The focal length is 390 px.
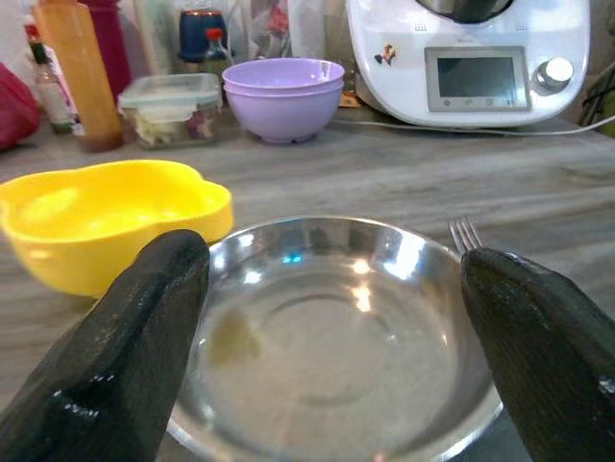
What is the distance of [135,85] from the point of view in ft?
1.573

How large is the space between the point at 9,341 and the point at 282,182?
24.0 centimetres

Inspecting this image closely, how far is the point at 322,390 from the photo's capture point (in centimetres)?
17.8

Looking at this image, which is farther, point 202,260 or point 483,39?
point 483,39

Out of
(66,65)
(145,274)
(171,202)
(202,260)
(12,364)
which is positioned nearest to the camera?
(145,274)

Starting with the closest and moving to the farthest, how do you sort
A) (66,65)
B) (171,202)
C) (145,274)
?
(145,274) < (171,202) < (66,65)

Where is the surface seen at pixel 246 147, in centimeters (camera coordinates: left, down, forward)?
(7.5, -9.7, 46.0)

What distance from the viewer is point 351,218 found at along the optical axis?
0.242 metres

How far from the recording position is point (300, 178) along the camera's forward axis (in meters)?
0.385

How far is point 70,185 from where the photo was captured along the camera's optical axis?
9.76 inches

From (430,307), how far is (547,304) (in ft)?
0.474

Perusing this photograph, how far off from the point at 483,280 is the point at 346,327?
0.128 meters

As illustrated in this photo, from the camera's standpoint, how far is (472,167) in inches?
15.72

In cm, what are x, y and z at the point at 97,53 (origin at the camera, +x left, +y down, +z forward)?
(23.2, -19.2, 42.2)

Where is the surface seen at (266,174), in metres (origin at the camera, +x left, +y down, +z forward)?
(0.044, -0.055, 0.392)

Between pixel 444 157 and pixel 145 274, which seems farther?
pixel 444 157

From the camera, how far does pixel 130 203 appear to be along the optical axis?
263 mm

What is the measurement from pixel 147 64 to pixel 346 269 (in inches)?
21.73

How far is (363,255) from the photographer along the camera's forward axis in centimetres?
23.9

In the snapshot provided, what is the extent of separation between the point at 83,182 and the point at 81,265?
0.084 m

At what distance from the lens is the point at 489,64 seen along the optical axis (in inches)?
18.39

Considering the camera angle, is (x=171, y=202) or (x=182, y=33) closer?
(x=171, y=202)

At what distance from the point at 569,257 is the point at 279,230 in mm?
199
